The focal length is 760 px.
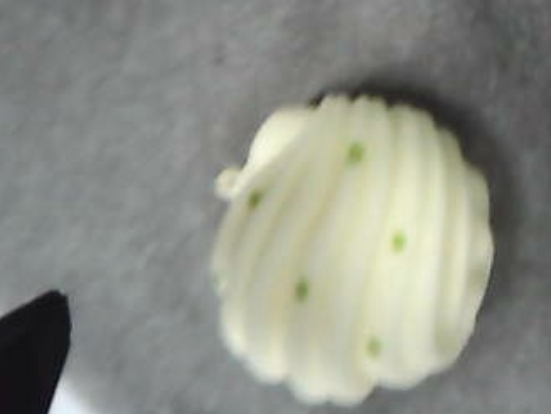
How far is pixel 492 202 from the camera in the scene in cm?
15.2

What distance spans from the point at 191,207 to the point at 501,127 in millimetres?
69

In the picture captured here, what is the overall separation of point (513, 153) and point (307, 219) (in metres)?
0.04

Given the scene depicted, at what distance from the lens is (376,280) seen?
134 millimetres

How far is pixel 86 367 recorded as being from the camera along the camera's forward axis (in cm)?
18.6

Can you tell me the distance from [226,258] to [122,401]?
0.06 metres

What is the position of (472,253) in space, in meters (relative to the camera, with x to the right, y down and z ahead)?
(0.036, 0.009, 0.138)

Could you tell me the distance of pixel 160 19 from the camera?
0.533 ft

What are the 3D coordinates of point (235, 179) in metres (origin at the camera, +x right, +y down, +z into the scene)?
(-0.008, -0.006, 0.161)

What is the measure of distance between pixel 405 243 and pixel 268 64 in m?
0.05

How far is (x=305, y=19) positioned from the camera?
15.4 cm

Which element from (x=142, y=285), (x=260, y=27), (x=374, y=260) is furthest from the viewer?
(x=142, y=285)

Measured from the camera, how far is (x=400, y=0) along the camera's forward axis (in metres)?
0.15

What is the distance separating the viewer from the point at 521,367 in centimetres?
15.8

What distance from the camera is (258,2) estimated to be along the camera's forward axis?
0.512 ft

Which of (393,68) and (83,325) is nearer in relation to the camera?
(393,68)

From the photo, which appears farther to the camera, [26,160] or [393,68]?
[26,160]

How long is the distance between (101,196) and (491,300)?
0.09 m

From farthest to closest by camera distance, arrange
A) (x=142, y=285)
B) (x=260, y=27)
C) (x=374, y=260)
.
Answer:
(x=142, y=285), (x=260, y=27), (x=374, y=260)

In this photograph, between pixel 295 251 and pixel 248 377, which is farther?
pixel 248 377

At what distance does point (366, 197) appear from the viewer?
135 mm

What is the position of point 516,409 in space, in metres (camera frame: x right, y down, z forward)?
(0.050, 0.042, 0.160)
